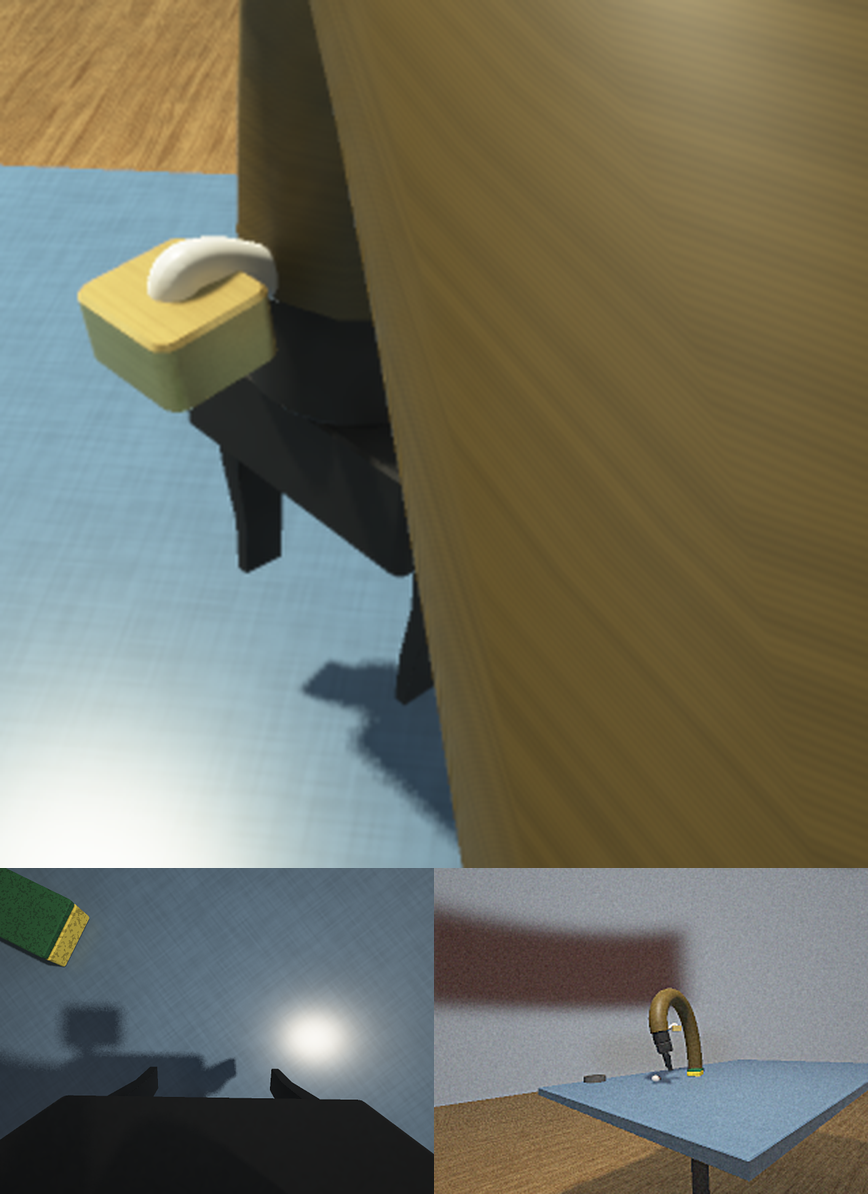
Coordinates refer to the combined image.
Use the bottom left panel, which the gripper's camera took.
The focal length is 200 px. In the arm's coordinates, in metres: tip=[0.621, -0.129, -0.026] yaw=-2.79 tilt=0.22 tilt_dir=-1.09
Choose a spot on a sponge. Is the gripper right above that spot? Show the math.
Sponge: pixel (38, 918)
Where the gripper would land: (216, 1066)
Gap right in the image: about -0.162 m
Gap up in the image: about 0.136 m
Image right, in the arm's axes = (cos(yaw), sin(yaw)) = (cos(-2.79), sin(-2.79)) = (-0.939, -0.344)
Image up, in the arm's axes = (-sin(yaw), cos(yaw)) = (0.344, -0.939)
Move = gap right * image right + gap up * image up = -0.162 * (-0.939, -0.344) + 0.136 * (0.344, -0.939) = (0.199, -0.072) m
Goal = tip + move = (0.621, -0.129) + (0.199, -0.072) = (0.820, -0.201) m
Distance to move = sqrt(0.199^2 + (-0.072)^2) = 0.212 m
Lined up (within 0.02 m)? 0.212 >= 0.02, so no
